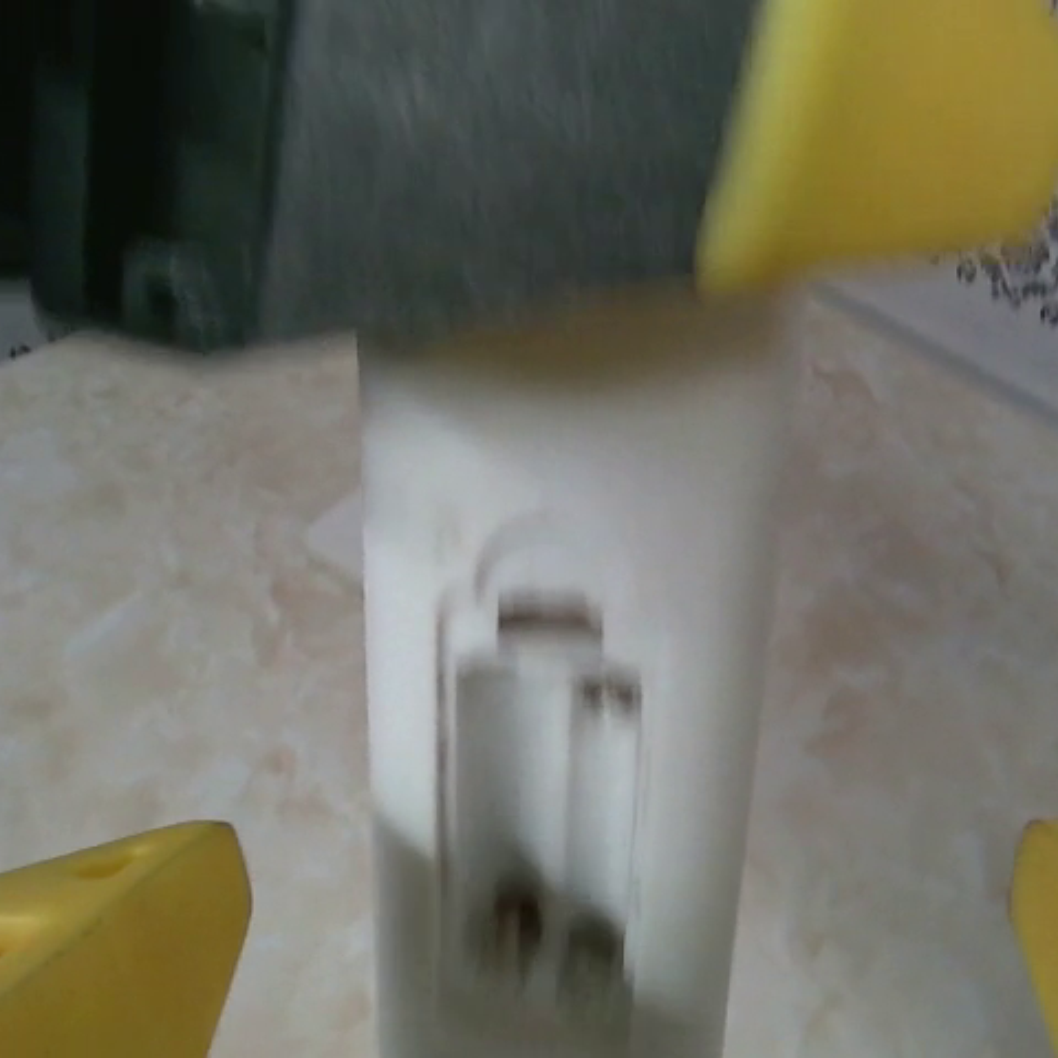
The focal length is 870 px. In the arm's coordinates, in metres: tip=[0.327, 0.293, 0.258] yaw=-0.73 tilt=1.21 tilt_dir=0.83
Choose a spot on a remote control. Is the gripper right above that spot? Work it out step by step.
Remote control: at (560, 662)
Where the gripper would land: (631, 899)
Offset right in the picture ≈ -0.008 m
Offset up in the picture ≈ 0.017 m
Picture right, in the arm's axes = (cos(yaw), sin(yaw)) = (cos(-0.73), sin(-0.73)) = (0.745, -0.667)
Picture up, in the arm's axes = (-sin(yaw), cos(yaw)) = (0.667, 0.745)
Move = offset right × picture right + offset up × picture up = -0.008 × (0.745, -0.667) + 0.017 × (0.667, 0.745) = (0.005, 0.018) m
Target = tip + move = (0.327, 0.293) + (0.005, 0.018) = (0.332, 0.311) m
Length of the move = √(0.005² + 0.018²) = 0.019 m
Lined up (within 0.02 m)? 0.019 < 0.02, so yes
